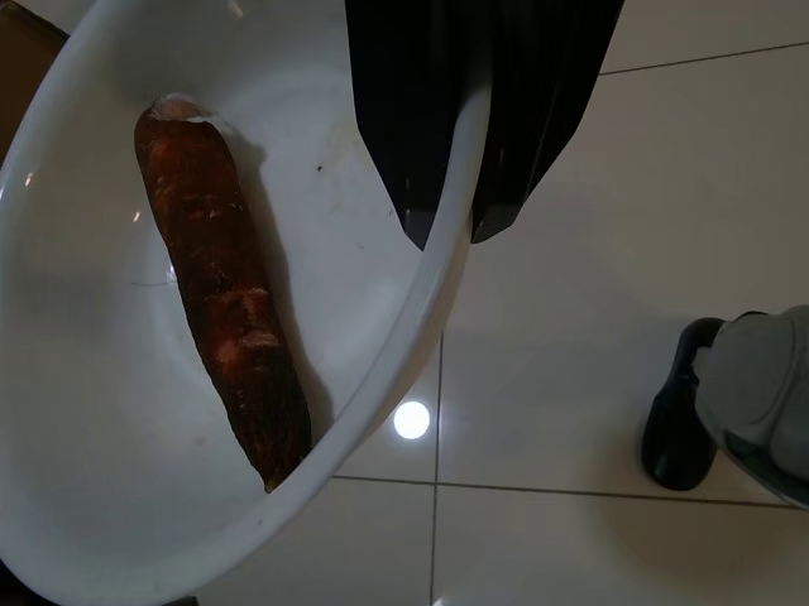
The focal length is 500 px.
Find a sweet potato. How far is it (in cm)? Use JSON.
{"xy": [228, 303], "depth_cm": 12.2}
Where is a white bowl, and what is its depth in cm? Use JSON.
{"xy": [76, 529], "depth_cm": 12.0}
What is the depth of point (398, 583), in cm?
58.0
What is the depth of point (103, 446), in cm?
14.2
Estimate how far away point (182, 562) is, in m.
0.091
